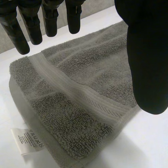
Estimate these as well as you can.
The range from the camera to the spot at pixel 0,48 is 65 centimetres.
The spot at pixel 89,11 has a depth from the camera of 77 centimetres.
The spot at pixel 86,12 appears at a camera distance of 76 centimetres.
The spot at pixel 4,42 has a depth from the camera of 64 centimetres.
